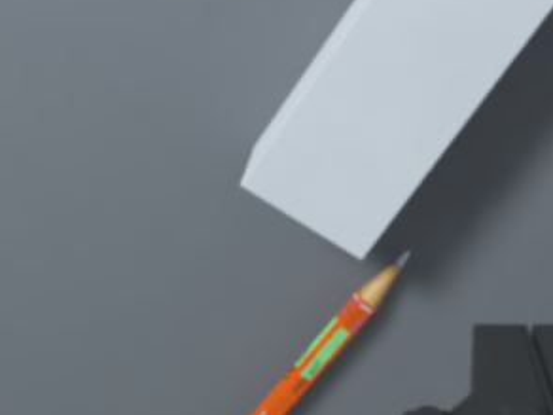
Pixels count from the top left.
I need to know which of point column 177, row 393 and the block @ column 400, row 76 is farther from the camera. Tell me briefly.
Point column 177, row 393, by depth.
I need to know which of point column 533, row 169 and point column 152, row 359 is farther from the camera. Tell me briefly.
Point column 152, row 359, by depth.
I need to know which of point column 27, row 300 and point column 493, row 42 is farther from the camera. Tell me briefly.
Point column 27, row 300, by depth.
Judge whether point column 8, row 302 lies more than 200 millimeters away from the camera.
yes
I need the actual distance from point column 8, row 302 to the block @ column 400, row 76, not the on-screen one. A rough figure will do. Tell me briefly.
Looks like 170 millimeters.
In three-dimensional space, how far apart are the pencil @ column 313, row 364 and point column 533, row 169? A rough figure will do. Tell me briefly.
The distance is about 104 millimeters.
Checking: how far is point column 152, row 359 from point column 243, row 275? A rough figure will do. Tell me briefly.
About 49 millimeters, straight-line.
